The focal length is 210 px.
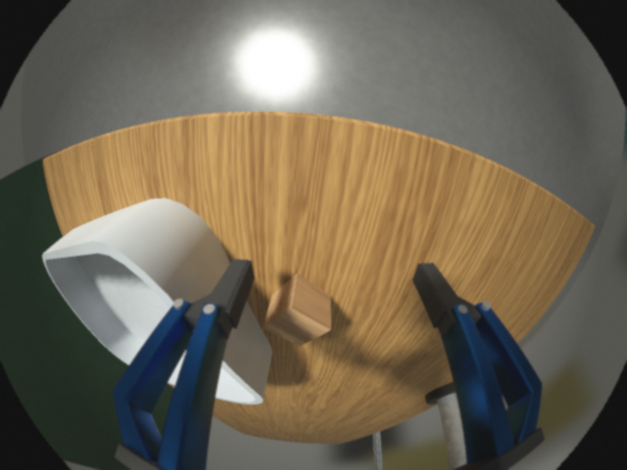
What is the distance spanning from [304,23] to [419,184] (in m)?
1.048

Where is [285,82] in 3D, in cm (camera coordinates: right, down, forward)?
(-12.4, -67.7, 75.7)

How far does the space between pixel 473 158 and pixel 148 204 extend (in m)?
0.200

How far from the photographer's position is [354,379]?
22.7cm

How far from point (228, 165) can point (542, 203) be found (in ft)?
0.762

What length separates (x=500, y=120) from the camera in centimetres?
71.6

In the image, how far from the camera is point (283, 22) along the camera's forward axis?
591 mm

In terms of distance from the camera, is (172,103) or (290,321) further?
(172,103)

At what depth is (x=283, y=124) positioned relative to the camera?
0.298 feet

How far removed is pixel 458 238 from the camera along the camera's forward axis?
0.117m

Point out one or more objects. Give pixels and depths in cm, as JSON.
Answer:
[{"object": "bin", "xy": [169, 269], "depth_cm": 8.3}, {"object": "block", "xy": [299, 311], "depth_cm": 11.1}]

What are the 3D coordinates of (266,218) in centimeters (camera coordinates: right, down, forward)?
(-2.6, -0.9, 11.7)

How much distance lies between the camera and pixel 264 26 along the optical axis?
60.3 cm

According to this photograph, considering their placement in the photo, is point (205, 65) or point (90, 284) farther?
point (205, 65)

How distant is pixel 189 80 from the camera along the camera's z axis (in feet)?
2.378

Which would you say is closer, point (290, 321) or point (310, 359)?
point (290, 321)

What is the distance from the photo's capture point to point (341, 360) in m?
0.197

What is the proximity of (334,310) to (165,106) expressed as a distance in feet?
4.195
